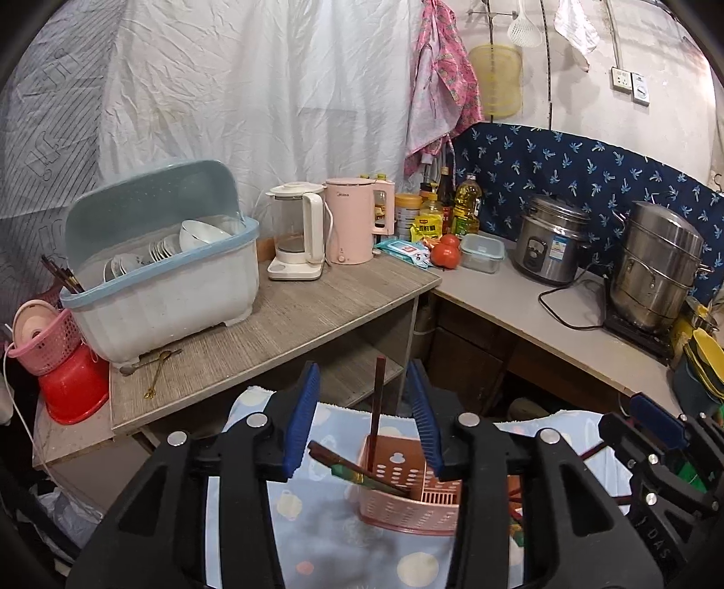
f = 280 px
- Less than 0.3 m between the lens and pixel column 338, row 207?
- no
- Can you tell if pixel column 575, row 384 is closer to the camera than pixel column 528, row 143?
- yes
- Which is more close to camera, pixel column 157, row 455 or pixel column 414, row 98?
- pixel column 157, row 455
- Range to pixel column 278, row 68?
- 0.532 m
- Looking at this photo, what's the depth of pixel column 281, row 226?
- 0.770 m
